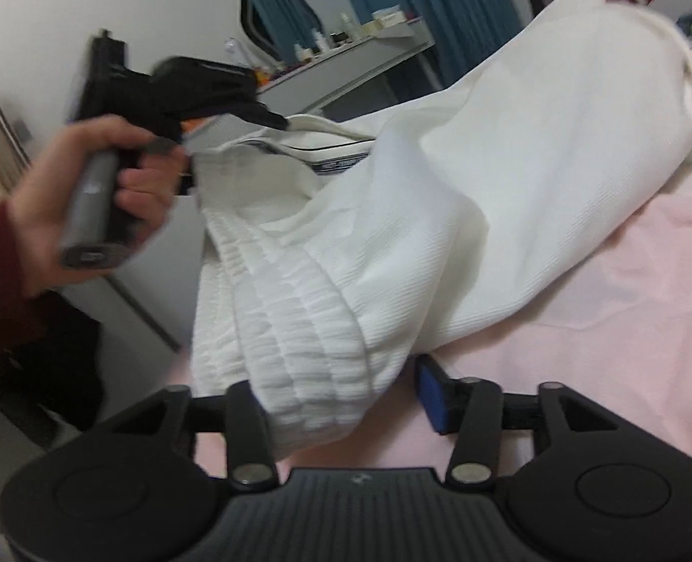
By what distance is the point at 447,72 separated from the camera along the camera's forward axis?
1.737 metres

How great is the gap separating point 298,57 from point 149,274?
48.30 inches

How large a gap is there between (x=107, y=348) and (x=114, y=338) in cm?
4.6

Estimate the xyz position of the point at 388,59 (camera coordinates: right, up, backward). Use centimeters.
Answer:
(17.9, 99.9, -146.9)

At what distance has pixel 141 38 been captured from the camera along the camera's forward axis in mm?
1089

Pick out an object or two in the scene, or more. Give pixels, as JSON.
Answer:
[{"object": "sweatshirt", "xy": [508, 167]}, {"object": "pink sheet", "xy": [633, 343]}]

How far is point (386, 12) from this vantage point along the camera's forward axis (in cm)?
154.7

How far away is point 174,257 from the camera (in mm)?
1352

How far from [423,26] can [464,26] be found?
0.210 metres

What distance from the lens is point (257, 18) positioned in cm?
141.9

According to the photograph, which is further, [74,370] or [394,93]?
[394,93]

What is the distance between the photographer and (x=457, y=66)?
1685mm

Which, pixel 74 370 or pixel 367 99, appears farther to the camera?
pixel 367 99

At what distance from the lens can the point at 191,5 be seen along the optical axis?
118.1cm

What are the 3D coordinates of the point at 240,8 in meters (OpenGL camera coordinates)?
(-0.504, 1.255, -1.344)

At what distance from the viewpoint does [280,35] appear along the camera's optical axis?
1.507 meters

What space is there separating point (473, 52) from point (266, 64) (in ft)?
3.388
